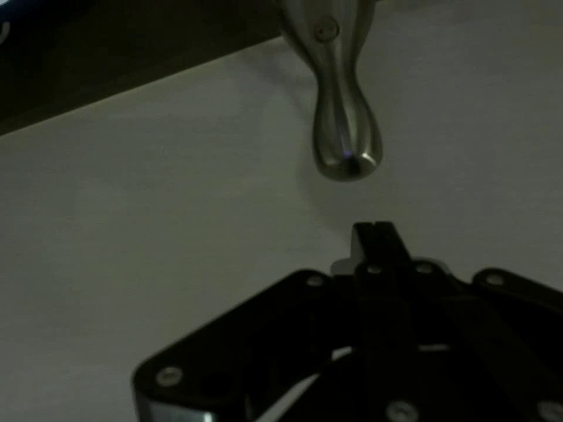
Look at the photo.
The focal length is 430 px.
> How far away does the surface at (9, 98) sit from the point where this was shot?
It's roughly 385 mm from the lens.
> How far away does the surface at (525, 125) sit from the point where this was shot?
It's roughly 277 mm from the lens.
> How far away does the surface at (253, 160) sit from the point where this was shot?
It's roughly 329 mm from the lens.
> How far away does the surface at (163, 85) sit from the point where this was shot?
It's roughly 356 mm from the lens.
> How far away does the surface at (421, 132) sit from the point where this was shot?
It's roughly 296 mm from the lens.
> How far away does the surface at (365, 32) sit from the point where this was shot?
It's roughly 198 mm from the lens.
